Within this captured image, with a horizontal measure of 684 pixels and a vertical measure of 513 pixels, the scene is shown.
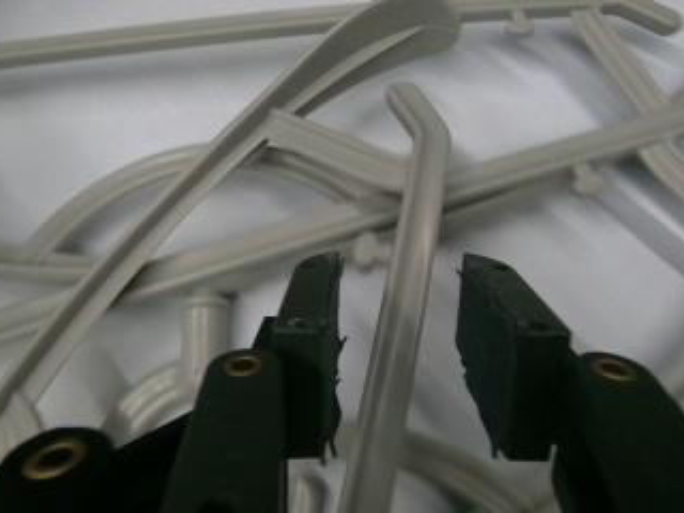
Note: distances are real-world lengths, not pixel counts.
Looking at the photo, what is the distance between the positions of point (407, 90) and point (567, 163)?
5.6 cm

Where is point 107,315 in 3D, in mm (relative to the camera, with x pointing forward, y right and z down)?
(151, -75, 19)

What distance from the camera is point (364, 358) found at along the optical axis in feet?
0.47

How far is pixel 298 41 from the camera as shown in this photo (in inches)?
7.78

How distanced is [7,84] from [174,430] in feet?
0.65

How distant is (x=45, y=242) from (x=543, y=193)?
16.9cm

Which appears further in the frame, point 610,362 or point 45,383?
point 45,383

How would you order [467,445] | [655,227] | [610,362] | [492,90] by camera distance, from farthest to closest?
[492,90] > [655,227] > [467,445] > [610,362]

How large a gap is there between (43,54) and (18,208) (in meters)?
0.07

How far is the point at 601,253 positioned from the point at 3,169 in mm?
219

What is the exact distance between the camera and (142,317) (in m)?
0.15

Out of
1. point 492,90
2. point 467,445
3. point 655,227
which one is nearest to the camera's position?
point 467,445

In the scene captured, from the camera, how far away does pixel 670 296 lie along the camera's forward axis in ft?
0.47

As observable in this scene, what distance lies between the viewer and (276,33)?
0.19 metres

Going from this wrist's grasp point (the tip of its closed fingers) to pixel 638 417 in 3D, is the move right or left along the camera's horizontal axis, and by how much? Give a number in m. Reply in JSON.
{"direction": "right", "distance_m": 0.025}

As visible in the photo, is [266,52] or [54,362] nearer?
[54,362]

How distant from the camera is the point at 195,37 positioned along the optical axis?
0.19 metres

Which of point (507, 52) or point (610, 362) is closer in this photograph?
point (610, 362)

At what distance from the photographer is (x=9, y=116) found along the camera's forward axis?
0.619 ft

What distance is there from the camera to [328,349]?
0.08 meters

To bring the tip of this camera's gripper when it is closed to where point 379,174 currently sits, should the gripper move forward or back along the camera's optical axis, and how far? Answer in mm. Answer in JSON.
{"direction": "forward", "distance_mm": 30}

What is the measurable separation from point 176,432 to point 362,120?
0.14 meters

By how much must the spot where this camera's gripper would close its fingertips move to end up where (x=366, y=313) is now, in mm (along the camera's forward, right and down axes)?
(36, -4, 12)

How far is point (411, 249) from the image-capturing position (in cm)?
9.8

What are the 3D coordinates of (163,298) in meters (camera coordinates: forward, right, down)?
(0.152, -0.058, 0.014)

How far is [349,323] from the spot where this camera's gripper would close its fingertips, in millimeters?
39

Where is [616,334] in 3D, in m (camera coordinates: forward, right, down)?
(0.141, 0.085, 0.024)
